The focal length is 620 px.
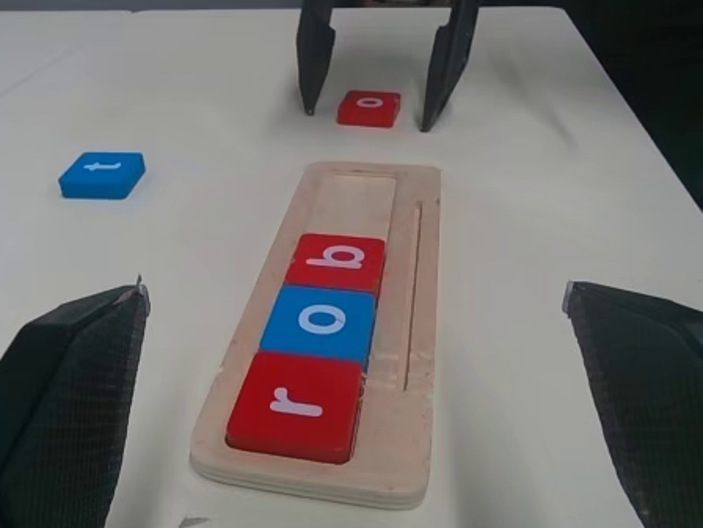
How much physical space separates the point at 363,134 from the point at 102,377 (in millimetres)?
289

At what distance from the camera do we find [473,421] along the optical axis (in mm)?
183

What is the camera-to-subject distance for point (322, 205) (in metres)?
0.28

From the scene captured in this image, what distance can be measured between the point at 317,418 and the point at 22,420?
114mm

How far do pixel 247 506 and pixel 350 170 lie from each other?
0.600 feet

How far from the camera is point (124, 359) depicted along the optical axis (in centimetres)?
9.1

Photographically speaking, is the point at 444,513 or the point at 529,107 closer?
the point at 444,513

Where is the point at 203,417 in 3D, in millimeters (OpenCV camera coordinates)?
(-42, 44, 177)

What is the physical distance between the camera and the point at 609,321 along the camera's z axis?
0.309 feet

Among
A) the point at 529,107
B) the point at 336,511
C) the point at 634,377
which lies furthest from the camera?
the point at 529,107

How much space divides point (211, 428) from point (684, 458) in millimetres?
127

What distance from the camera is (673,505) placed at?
79 mm

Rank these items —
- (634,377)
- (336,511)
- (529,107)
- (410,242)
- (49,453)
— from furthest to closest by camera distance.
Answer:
(529,107)
(410,242)
(336,511)
(634,377)
(49,453)

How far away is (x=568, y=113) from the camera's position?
0.38 meters

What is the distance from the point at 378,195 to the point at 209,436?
147 millimetres

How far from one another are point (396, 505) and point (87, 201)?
20.8 cm

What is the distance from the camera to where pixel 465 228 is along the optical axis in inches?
10.66

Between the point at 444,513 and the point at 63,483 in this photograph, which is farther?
the point at 444,513

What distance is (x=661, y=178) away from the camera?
30.9cm

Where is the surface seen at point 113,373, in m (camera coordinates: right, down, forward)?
(-0.033, 0.015, 0.085)

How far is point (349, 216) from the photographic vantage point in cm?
26.7

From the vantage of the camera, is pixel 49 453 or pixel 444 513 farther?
pixel 444 513

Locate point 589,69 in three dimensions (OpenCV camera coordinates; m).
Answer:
(0.165, -0.135, 0.441)
